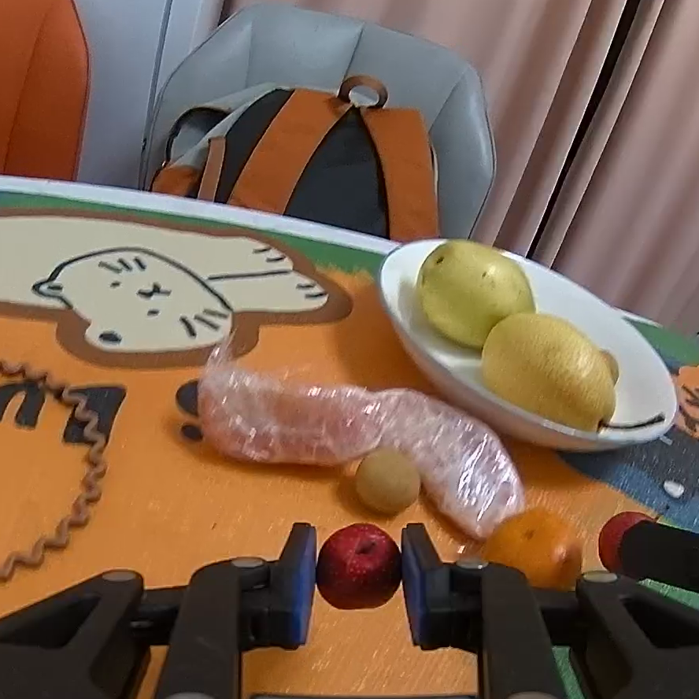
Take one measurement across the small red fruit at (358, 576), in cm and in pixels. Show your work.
Physical size ≈ 1.9 cm
Edges: (358, 523), (358, 608)
Size in pixels = 608 - 523 = 85 px
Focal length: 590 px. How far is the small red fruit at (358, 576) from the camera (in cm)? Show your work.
Distance from the camera = focal length * physical size / size in pixels = 590 * 1.9 / 85 = 13.2 cm
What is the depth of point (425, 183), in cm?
68.2
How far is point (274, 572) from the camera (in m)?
0.109
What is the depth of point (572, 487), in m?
0.301
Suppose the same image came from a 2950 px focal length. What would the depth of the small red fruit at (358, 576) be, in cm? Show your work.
Distance from the camera = focal length * physical size / size in pixels = 2950 * 1.9 / 85 = 65.9 cm
